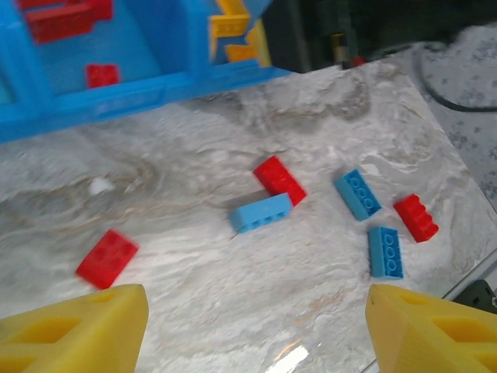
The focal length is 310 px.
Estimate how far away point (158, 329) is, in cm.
27.4
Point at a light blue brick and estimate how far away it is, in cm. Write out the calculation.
Position in the image: (261, 213)
Opposite edges: (230, 223), (290, 202)
Size in the image = √((290 − 230)² + (223 − 202)²) = 64 px
Physical size ≈ 7.0 cm
Depth = focal length × physical size ÷ size in the image = 310 × 7.0 ÷ 64 = 33.9 cm
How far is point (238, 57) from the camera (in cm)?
40.0
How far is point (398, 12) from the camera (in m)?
0.179
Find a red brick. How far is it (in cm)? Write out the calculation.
Position in the image: (107, 257)
Opposite edges: (92, 248), (122, 271)
Size in the image = √((122 − 92)² + (271 − 248)²) = 38 px
Physical size ≈ 3.2 cm
Depth = focal length × physical size ÷ size in the image = 310 × 3.2 ÷ 38 = 26.1 cm
